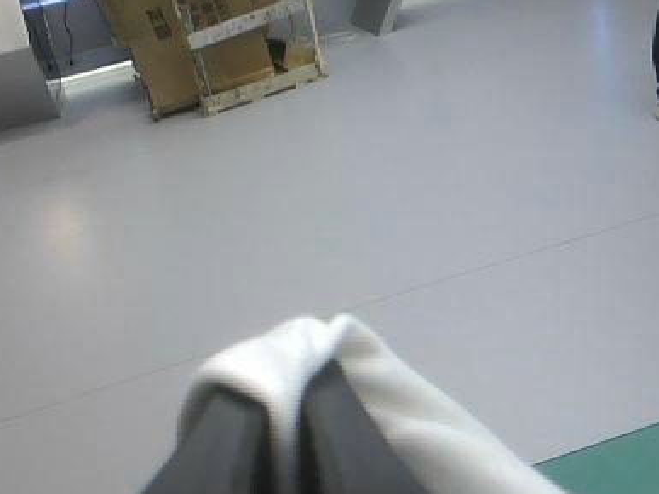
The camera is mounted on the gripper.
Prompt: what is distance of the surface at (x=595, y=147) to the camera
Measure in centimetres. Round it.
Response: Estimated at 330 cm.

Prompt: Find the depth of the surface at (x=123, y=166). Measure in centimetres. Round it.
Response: Approximately 422 cm.

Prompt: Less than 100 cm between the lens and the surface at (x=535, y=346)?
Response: no

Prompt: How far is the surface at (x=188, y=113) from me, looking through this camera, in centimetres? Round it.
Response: Approximately 482 cm.

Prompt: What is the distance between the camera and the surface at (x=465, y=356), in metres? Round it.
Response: The surface at (x=465, y=356) sits about 2.28 m away.

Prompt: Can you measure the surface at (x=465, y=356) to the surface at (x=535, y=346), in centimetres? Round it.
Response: 18 cm

